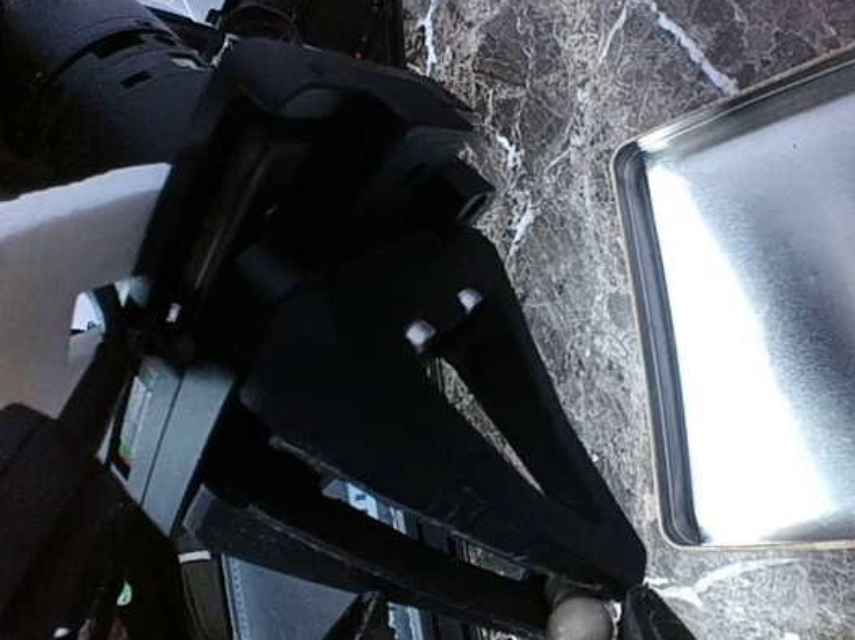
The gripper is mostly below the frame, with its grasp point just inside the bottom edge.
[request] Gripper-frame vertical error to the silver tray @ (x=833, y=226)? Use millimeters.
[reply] 47 up
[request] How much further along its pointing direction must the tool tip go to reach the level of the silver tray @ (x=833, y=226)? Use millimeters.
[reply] 111
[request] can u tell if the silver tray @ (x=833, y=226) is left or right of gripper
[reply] right
